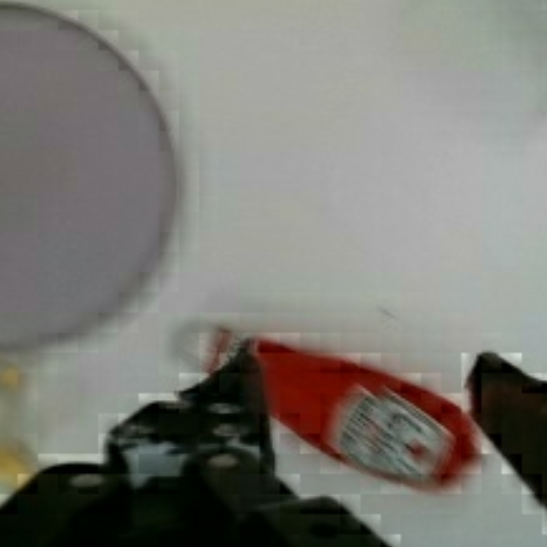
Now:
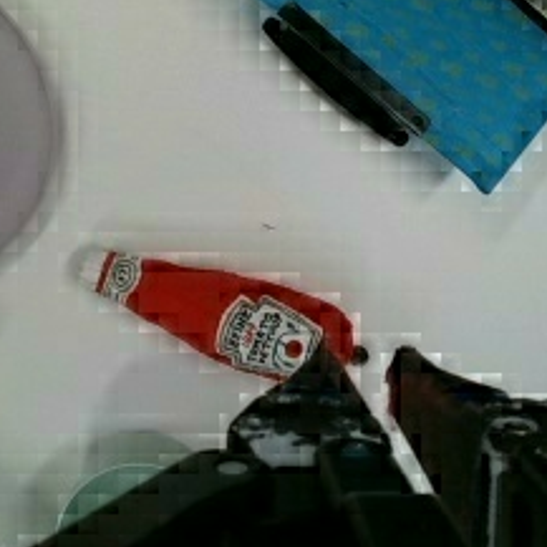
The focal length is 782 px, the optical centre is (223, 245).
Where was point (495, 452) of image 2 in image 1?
on the gripper
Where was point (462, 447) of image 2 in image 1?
on the gripper
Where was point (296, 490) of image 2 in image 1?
on the gripper
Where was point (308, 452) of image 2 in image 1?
on the gripper
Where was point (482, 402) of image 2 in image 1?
on the gripper
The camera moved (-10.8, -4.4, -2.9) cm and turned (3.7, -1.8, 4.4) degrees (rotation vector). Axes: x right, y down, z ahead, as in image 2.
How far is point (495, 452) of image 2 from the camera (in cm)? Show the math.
In image 1: it moves with the camera, so can't triangulate
Estimated depth: about 12.2 cm
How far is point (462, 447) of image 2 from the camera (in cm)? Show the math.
In image 1: it moves with the camera, so can't triangulate
Estimated depth: about 13.8 cm
